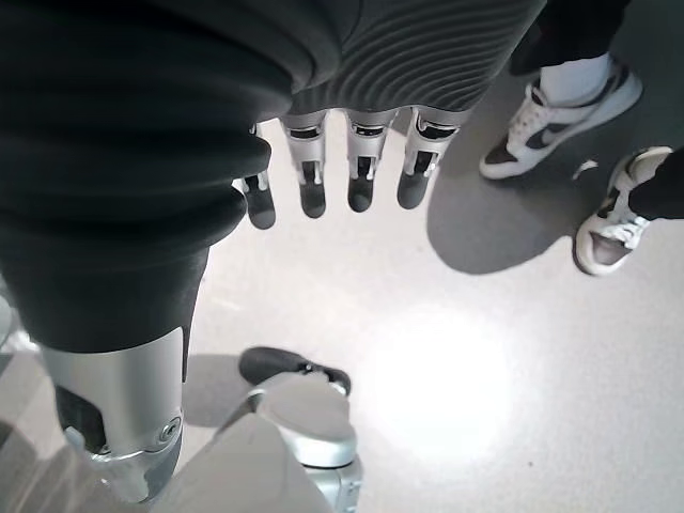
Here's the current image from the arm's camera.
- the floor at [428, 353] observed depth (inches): 23
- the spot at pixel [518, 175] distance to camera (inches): 27
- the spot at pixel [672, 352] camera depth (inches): 24
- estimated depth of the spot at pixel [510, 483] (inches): 22
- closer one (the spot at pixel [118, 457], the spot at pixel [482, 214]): spot at pixel [118, 457]
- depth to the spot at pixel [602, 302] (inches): 25
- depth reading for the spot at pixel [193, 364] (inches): 23
